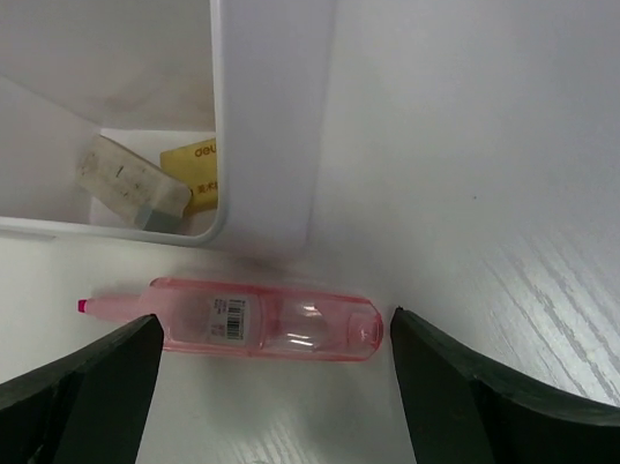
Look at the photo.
Question: Is the gap between the fingertips and the white plastic compartment tray at [37, 66] smaller than 70 millimeters? Answer yes or no.
Answer: no

Question: What's the straight-line gap from fingertip to the yellow eraser at [191, 164] in millimetres? Leave out the unit.
Answer: 60

Question: what depth is the pink highlighter at [206, 316] at
[millimetres] Leave out the unit.
Answer: 155

Question: Is the pink highlighter at [206, 316] left or right of the robot hand?
Answer: left

